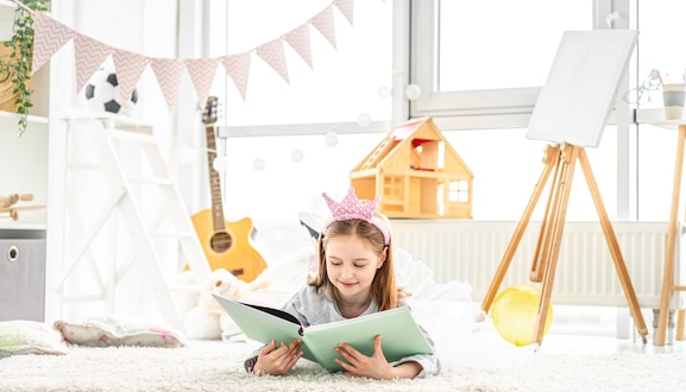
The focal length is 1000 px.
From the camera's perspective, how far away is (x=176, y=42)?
445 centimetres

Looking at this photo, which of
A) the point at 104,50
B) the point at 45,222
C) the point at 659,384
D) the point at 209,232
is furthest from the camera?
the point at 209,232

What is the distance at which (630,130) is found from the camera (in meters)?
3.82

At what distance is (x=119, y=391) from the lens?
1973mm

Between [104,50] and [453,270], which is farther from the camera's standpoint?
[453,270]

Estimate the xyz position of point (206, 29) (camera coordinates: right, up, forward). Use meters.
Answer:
(-0.61, 0.75, 4.47)

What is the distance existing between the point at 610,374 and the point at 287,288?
1367mm

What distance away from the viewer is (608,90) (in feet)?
11.0

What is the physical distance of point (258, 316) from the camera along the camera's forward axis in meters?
2.05

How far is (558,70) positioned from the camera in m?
3.54

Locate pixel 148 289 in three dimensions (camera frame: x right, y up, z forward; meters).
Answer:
(-0.83, -0.40, 4.24)

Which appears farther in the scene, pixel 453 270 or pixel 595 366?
pixel 453 270

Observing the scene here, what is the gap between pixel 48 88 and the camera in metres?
3.57

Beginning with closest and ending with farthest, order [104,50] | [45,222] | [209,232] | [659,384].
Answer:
[659,384]
[104,50]
[45,222]
[209,232]

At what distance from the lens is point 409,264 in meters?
3.14

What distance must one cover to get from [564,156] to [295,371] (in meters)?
1.50

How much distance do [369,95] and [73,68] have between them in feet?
4.03

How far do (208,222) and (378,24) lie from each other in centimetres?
111

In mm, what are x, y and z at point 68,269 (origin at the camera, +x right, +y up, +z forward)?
(-975, -260, 3546)

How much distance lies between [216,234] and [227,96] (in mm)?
751

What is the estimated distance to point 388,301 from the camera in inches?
88.9

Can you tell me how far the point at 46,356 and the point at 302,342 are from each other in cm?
81

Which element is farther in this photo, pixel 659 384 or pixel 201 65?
pixel 201 65
